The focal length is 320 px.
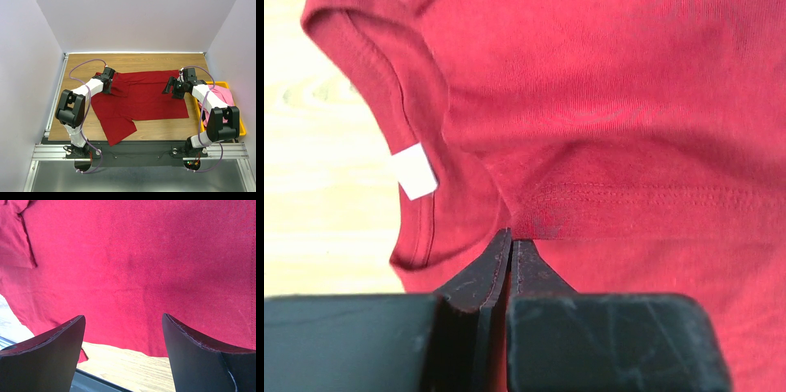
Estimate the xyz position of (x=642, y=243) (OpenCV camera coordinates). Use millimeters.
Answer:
(63, 23, 173)

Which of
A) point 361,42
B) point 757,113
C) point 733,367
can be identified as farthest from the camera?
point 733,367

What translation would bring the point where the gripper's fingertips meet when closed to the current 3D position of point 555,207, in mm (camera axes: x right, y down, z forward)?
(21, -12, 18)

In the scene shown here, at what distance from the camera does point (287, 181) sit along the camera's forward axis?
0.721ft

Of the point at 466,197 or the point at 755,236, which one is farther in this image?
the point at 466,197

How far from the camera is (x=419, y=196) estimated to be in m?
0.190

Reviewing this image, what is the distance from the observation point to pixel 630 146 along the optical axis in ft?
0.499

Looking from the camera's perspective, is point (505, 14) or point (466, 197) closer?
point (505, 14)

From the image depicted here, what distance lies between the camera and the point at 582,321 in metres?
0.032

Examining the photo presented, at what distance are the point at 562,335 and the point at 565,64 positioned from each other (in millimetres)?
136

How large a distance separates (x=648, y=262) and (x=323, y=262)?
0.232 metres

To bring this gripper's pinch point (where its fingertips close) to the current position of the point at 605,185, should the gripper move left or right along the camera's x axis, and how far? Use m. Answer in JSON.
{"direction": "right", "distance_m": 0.045}

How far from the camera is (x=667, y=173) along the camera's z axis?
154 millimetres

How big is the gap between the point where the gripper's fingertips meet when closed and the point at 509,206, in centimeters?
2.9

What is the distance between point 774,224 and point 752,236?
10 millimetres

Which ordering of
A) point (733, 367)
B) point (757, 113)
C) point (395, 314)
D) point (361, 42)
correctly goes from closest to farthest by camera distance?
point (395, 314) < point (757, 113) < point (361, 42) < point (733, 367)

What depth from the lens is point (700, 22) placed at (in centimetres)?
13.2

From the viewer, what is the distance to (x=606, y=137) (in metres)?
0.147

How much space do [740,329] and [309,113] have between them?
0.932 ft

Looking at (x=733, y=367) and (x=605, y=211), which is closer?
(x=605, y=211)

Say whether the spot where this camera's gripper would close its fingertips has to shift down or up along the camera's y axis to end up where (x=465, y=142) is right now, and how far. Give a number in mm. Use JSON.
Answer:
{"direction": "up", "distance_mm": 46}

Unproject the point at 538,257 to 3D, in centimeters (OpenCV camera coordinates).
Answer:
(0.4, 1.9, 10.6)

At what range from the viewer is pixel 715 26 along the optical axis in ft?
0.431

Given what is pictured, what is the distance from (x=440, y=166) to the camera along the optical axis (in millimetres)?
182

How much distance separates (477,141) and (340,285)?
17.5cm

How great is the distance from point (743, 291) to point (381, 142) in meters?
0.221

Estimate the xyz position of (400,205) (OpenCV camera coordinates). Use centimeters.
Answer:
(-8.2, 0.3, 20.4)
